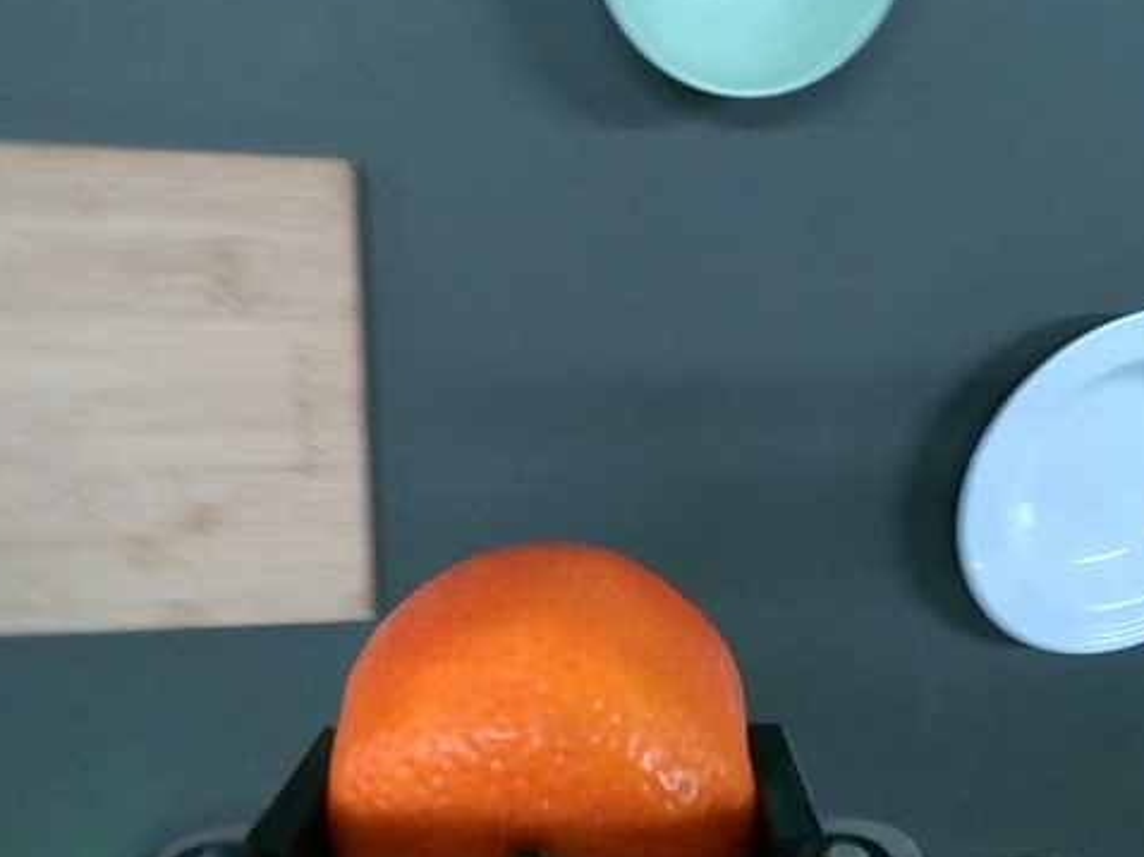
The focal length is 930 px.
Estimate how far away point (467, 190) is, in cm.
44.4
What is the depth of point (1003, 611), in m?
0.551
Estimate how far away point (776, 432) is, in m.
0.520
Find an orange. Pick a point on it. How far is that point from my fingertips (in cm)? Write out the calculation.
Where the fingertips would meet: pixel (554, 806), depth ≈ 16.4 cm
Orange: pixel (544, 779), depth ≈ 12.1 cm
Ahead = object depth - fingertip depth = 12.1 - 16.4 = -4.3 cm
Right of the fingertips ≈ 0.1 cm
Down from the fingertips ≈ -2.0 cm
Distance = √(ahead² + right² + down²) = √((-4.3)² + 0.1² + (-2.0)²) = 4.7 cm
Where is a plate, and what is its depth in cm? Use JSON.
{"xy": [1135, 479], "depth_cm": 56.3}
